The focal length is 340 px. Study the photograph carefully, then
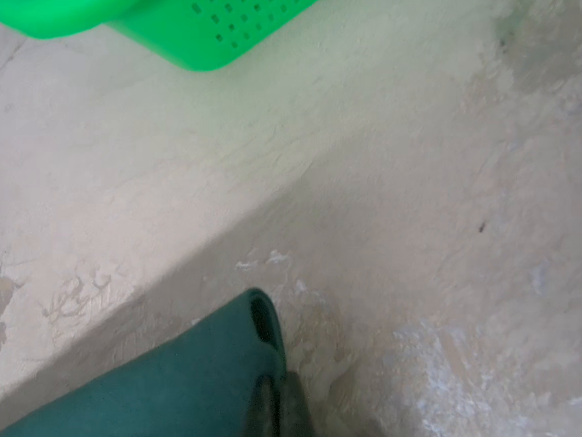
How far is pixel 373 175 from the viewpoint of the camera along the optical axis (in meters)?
0.163

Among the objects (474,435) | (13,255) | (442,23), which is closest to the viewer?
(474,435)

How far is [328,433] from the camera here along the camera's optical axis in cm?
15.1

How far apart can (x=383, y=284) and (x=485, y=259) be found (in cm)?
4.2

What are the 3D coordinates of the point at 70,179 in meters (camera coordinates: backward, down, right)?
(-0.215, -0.024, -0.144)

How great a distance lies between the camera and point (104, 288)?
19.4 cm

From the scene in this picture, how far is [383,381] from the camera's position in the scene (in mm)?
149

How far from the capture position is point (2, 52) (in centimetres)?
25.6

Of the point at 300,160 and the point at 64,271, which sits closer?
the point at 300,160

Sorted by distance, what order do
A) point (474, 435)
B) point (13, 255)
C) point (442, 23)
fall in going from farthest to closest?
point (13, 255), point (442, 23), point (474, 435)

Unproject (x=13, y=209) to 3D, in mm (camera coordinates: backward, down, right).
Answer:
(-225, -6, -191)

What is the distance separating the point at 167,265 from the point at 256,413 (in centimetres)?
12.3

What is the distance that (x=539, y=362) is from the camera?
0.136 meters

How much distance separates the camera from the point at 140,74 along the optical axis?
212mm

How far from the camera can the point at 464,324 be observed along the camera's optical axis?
145 mm

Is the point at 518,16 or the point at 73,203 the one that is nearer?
the point at 518,16

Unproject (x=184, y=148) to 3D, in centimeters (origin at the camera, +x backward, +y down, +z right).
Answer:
(-19.4, -3.8, -6.2)

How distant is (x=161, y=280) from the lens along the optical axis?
185 mm

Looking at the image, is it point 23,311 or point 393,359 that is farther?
point 23,311

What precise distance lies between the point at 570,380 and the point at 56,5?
213 mm

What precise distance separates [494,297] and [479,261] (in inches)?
0.56

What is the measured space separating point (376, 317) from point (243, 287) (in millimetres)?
64
